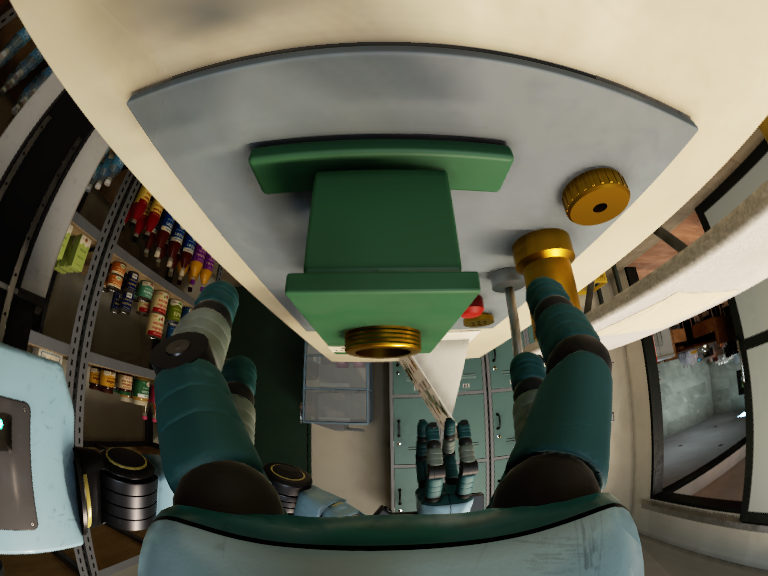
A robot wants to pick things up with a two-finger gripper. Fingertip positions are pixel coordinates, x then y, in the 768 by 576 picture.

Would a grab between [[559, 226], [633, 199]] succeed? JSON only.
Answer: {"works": false, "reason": "slips"}

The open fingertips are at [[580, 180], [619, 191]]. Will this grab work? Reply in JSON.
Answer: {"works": false, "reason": "too_narrow"}

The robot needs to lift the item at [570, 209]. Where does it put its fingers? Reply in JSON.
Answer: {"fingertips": [[553, 210], [635, 176]]}

